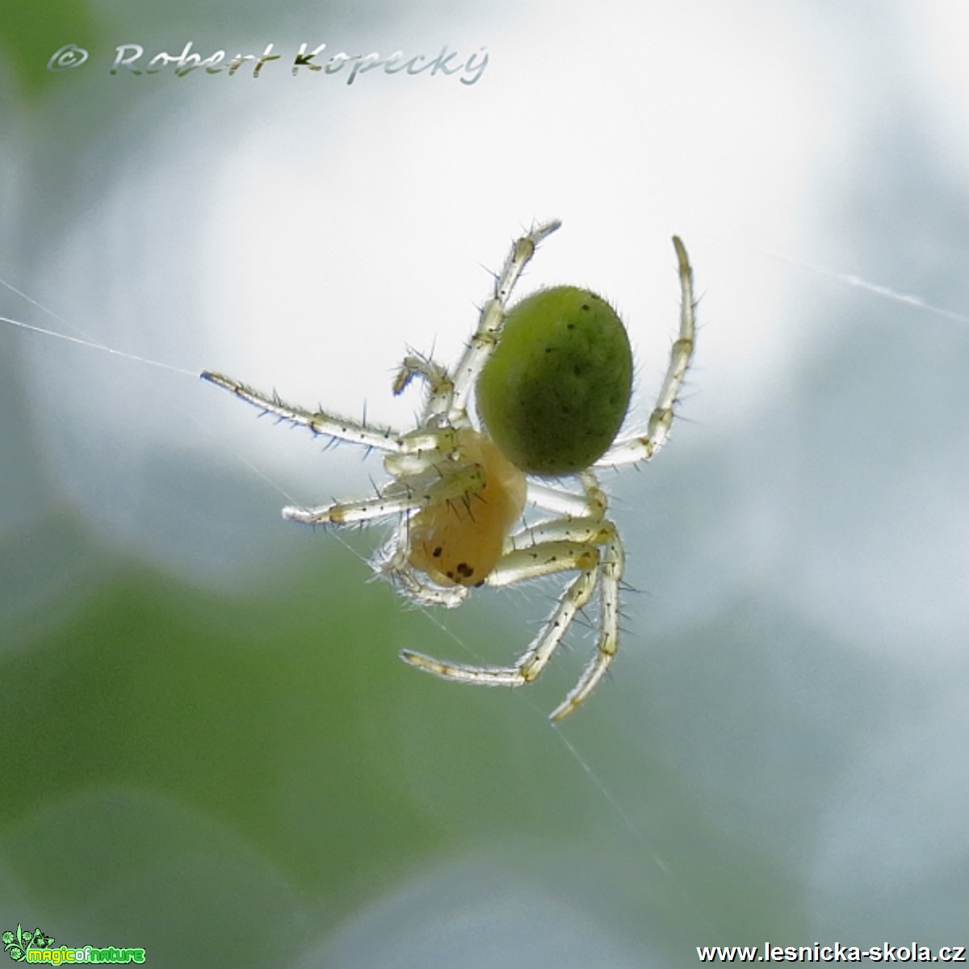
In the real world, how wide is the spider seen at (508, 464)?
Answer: 0.010 meters
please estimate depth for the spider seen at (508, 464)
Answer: 0.036 meters
